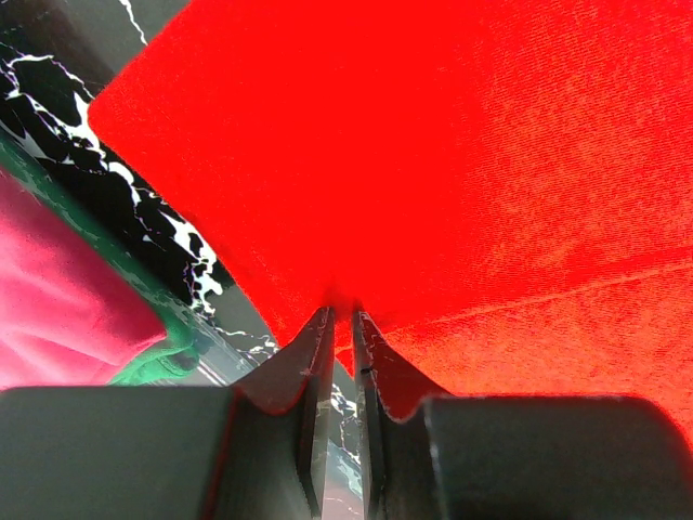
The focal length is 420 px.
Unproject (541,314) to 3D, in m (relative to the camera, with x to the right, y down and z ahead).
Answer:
(0.064, 0.017, 0.139)

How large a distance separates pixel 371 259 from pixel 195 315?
90 mm

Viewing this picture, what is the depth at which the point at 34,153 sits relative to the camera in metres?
0.157

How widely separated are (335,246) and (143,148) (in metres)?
0.072

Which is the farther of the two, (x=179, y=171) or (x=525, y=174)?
(x=179, y=171)

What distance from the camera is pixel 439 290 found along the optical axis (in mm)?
144

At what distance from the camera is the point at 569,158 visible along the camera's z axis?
0.111m

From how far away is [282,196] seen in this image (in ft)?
0.451

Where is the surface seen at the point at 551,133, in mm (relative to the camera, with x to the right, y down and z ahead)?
(53, -34, 108)

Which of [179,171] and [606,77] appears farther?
[179,171]

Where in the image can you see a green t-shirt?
(153, 364)

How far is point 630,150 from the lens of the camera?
10.6 cm

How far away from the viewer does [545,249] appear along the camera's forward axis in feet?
0.413

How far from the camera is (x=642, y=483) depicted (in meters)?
0.030

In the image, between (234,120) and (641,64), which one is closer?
(641,64)

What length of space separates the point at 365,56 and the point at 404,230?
5.2cm

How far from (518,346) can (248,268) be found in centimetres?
10.3

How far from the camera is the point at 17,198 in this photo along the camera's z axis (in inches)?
5.24
